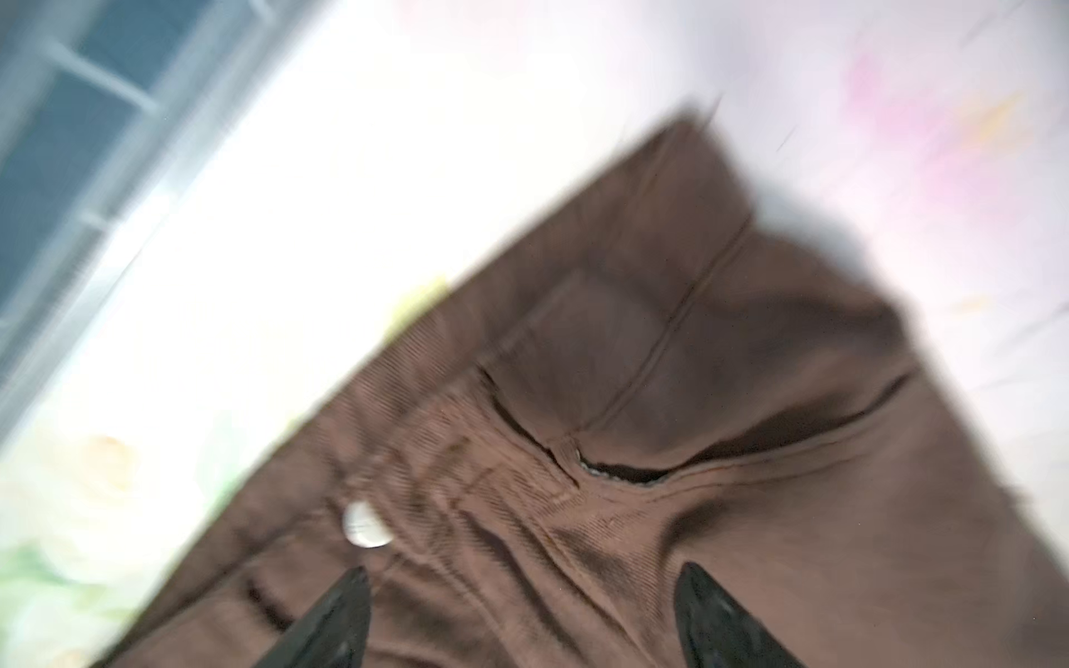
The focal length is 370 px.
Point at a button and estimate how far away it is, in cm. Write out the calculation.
Position in the image: (365, 530)
Opposite edges: (348, 506), (376, 546)
Span in the image = sqrt((376 - 348)^2 + (546 - 506)^2) = 49 px
Physical span ≈ 1.9 cm
Depth = focal length * physical span / span in the image = 370 * 1.9 / 49 = 14.3 cm
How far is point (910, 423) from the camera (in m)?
0.13
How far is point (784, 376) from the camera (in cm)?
13.5
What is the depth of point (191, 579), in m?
0.16
